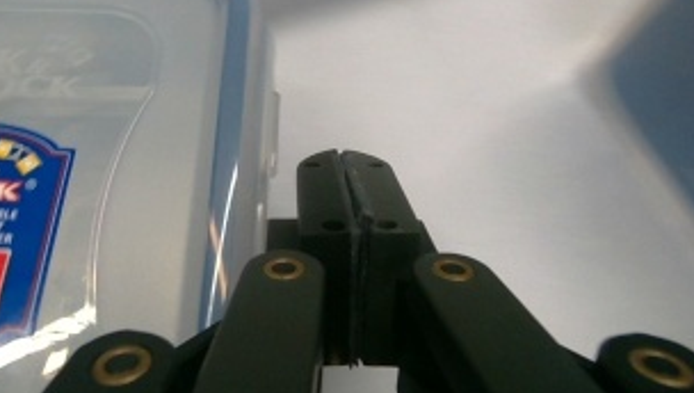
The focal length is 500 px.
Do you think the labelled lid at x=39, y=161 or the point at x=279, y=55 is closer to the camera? The labelled lid at x=39, y=161
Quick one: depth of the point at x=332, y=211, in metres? 0.092 m
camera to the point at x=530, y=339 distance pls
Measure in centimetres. 6.3 cm
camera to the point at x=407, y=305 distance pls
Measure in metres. 0.079 m
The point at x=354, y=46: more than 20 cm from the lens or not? No
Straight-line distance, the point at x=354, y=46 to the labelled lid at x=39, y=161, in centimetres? 9.5 cm
